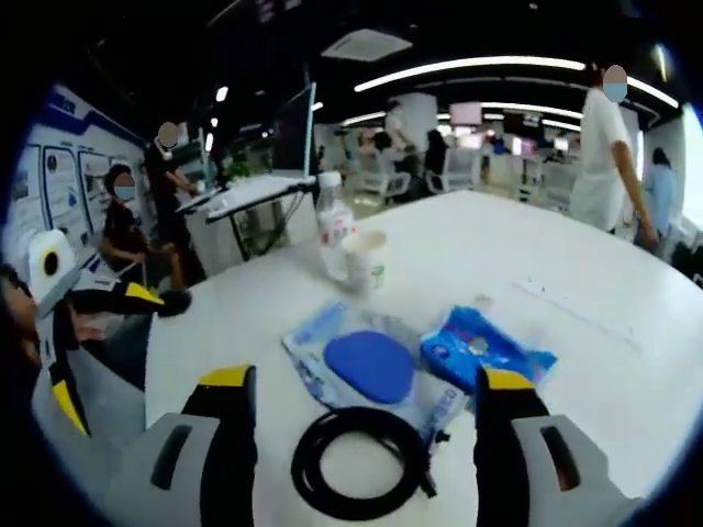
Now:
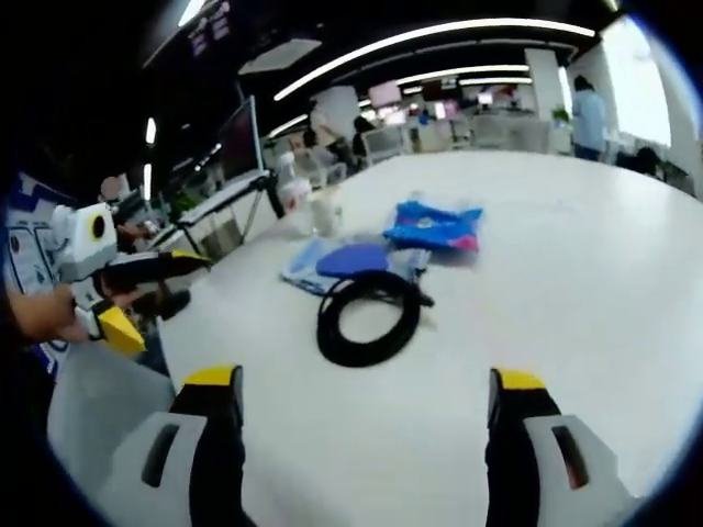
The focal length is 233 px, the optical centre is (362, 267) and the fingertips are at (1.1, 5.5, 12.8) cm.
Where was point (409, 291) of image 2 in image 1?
[417, 457]
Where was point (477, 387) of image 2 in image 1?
out of view
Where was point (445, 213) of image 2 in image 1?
[508, 340]
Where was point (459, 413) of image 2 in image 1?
out of view
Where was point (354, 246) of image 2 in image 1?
[379, 337]
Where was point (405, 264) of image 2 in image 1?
[431, 405]
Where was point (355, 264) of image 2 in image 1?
[370, 369]
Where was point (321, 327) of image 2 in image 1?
[295, 462]
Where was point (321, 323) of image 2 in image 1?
[297, 455]
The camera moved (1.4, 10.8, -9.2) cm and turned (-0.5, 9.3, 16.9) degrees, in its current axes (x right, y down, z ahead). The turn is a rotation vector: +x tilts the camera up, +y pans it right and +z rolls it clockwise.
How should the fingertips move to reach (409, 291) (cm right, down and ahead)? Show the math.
Same point in image 1: (417, 457)
Lens distortion: too large to triangulate
Depth ≈ 22.8 cm
Right of the camera = (x − centre x) × depth / focal length = (409 − 362) × 22.8 / 233 = 4.6 cm
Down from the camera = (y − centre y) × depth / focal length = (291 − 267) × 22.8 / 233 = 2.3 cm
Offset = (right, down, depth) − fingertips = (4.6, 2.3, 22.8) − (1.1, 5.5, 12.8) = (3.5, -3.2, 10.0) cm
Between the fingers? no
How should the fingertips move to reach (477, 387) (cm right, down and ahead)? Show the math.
Same point in image 1: out of view, so can't triangulate
Depth ≈ 14.6 cm
Right of the camera ≈ 8.8 cm
Down from the camera ≈ 9.2 cm
Offset = (right, down, depth) − fingertips = (8.8, 9.2, 14.6) − (1.1, 5.5, 12.8) = (7.7, 3.7, 1.8) cm
Between the fingers? no
